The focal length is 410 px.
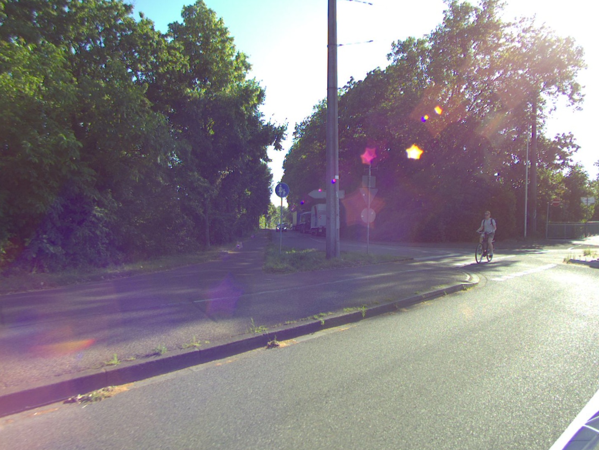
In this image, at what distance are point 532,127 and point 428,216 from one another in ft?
37.5

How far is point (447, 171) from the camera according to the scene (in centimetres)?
3267

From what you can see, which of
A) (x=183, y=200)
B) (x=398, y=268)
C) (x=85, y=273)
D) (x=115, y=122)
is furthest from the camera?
(x=183, y=200)

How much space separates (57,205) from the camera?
9.89 meters

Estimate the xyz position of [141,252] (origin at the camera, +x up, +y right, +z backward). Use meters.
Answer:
(-1.00, -5.98, -15.08)

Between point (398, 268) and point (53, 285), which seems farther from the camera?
point (398, 268)

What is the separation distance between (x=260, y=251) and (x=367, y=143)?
23677mm

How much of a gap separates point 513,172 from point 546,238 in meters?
5.86

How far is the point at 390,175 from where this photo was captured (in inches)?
1474

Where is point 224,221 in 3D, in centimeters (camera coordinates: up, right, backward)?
(21, -520, -2799)

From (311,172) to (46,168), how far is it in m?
43.6

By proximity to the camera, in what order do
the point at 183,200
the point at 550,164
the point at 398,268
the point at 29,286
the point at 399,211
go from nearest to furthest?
the point at 29,286 → the point at 398,268 → the point at 183,200 → the point at 399,211 → the point at 550,164

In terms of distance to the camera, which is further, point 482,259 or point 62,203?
point 482,259

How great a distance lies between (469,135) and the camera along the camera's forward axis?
31949 mm

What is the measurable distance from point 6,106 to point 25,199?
74.7 inches

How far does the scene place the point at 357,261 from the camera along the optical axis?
1416cm

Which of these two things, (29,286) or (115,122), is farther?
(115,122)

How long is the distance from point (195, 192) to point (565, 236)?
102 ft

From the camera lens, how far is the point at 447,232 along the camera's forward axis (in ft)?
105

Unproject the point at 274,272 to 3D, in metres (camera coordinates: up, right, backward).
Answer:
(-1.26, -0.73, -11.43)

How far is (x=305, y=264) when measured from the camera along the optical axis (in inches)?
519

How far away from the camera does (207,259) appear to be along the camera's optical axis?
14.6m

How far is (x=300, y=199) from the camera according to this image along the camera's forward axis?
53313 millimetres
